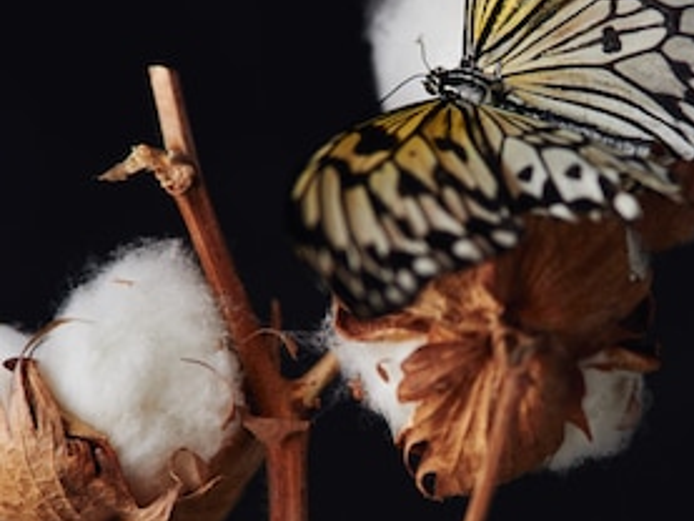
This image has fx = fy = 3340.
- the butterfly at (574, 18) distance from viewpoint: 50.5 centimeters
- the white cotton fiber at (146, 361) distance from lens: 50.0 centimeters
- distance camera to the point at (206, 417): 50.4 centimeters
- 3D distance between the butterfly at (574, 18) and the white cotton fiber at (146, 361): 8.3 centimeters
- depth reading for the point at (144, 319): 51.0 centimeters
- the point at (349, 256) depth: 44.9 centimeters
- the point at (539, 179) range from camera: 45.8 centimeters
